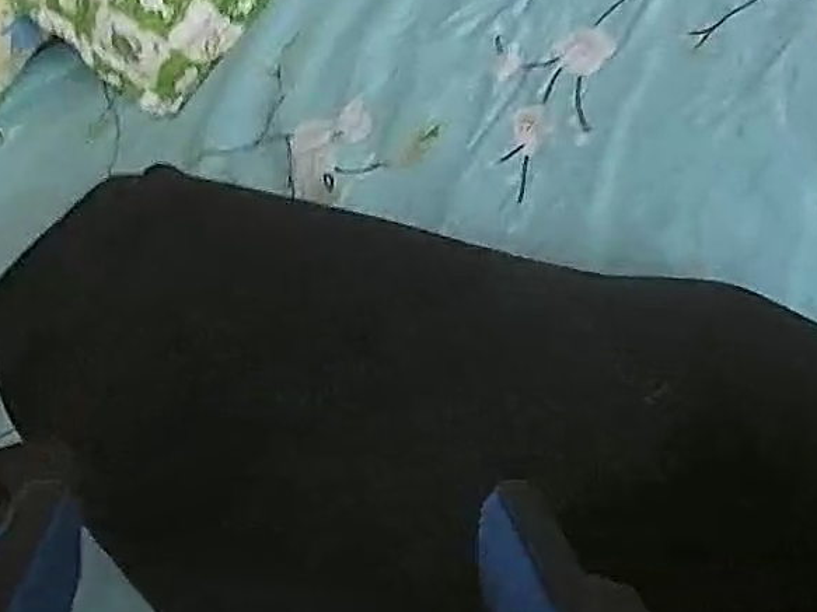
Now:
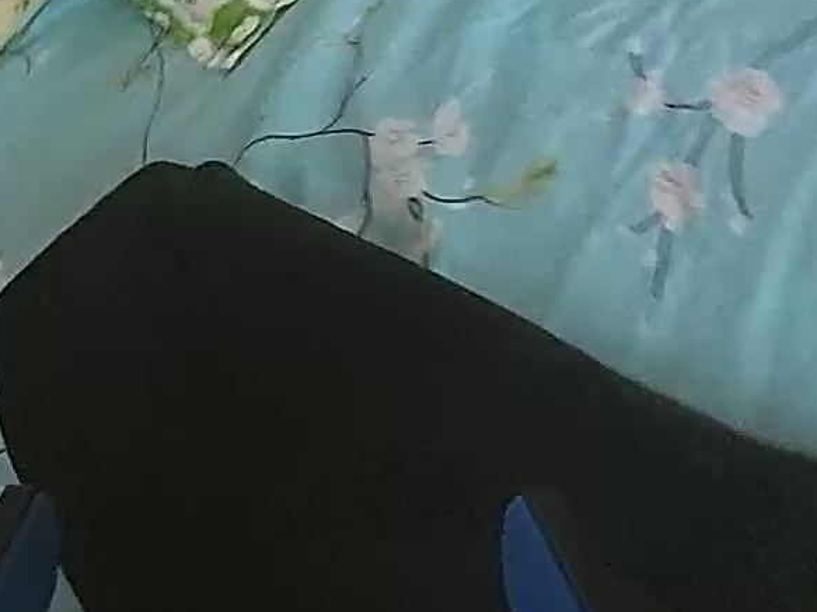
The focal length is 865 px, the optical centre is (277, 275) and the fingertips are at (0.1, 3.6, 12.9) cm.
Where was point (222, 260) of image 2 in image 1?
[172, 228]
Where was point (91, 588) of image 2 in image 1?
[105, 524]
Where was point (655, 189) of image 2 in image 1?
[515, 129]
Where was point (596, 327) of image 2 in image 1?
[475, 229]
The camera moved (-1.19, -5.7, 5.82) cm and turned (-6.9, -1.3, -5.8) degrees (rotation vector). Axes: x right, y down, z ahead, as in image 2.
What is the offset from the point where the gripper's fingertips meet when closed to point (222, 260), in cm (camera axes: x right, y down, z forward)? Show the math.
In image 1: (172, 228)
Lens distortion: small
Corrected for the turn = (172, 228) rotated by (6.9, 1.3, 5.8) degrees = (201, 113)
Disparity in y = 113 - 260 = -147 px
Pixels from centre = 113 - 275 = -162 px
Depth = (focal length * move down - pixels from centre * move ahead) / disparity = (865 * (-5.7) - (-162) * 5.82) / (-147) = (-4930.5 - (-942.84)) / (-147) = -3987.66 / (-147) = 27.1 cm
Right of the camera = (x - centre x) * depth / focal length = (222 - 277) * 27.1 / 865 = -1.7 cm
Down from the camera = (y - centre y) * depth / focal length = (260 - 275) * 27.1 / 865 = -0.5 cm
From the fingertips = (right, down, depth) - fingertips = (-1.7, -0.5, 27.1) - (0.1, 3.6, 12.9) = (-1.8, -4.1, 14.2) cm
Between the fingers? no
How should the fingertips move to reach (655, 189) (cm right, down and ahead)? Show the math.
In image 1: (515, 129)
Lens distortion: significant, but it mostly cancels in the depth
Corrected for the turn = (515, 129) rotated by (6.9, 1.3, 5.8) degrees = (562, 45)
Disparity in y = 45 - 189 = -144 px
Pixels from centre = 45 - 275 = -230 px
Depth = (focal length * move down - pixels from centre * move ahead) / disparity = (865 * (-5.7) - (-230) * 5.82) / (-144) = (-4930.5 - (-1338.6)) / (-144) = -3591.9 / (-144) = 24.9 cm
Right of the camera: about 11.7 cm
Down from the camera: about -2.6 cm
From the fingertips = (right, down, depth) - fingertips = (11.7, -2.6, 24.9) - (0.1, 3.6, 12.9) = (11.6, -6.2, 12.0) cm
Between the fingers? no
